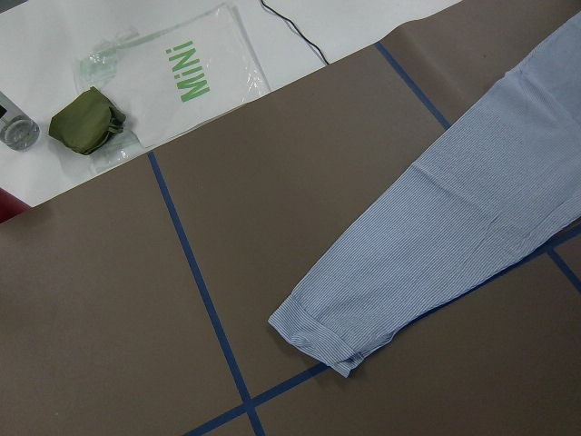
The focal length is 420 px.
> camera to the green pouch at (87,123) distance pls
0.773 metres
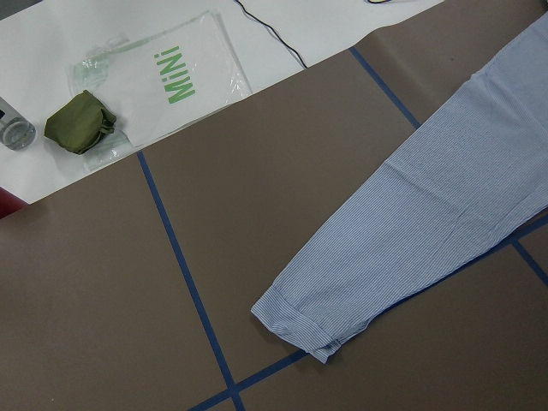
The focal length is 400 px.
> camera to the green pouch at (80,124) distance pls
0.777 metres
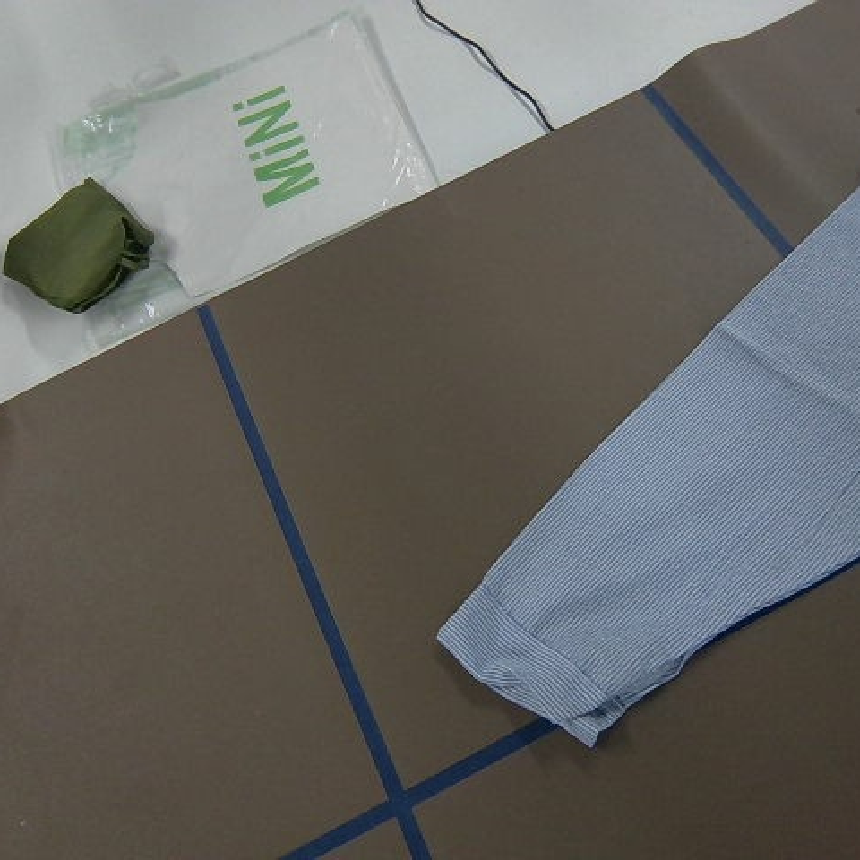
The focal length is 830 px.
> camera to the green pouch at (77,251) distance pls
0.776 metres
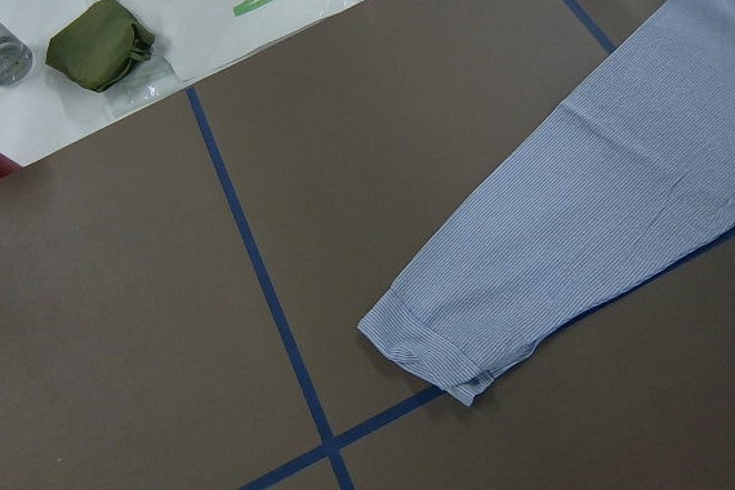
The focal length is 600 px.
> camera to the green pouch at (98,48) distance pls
0.773 metres
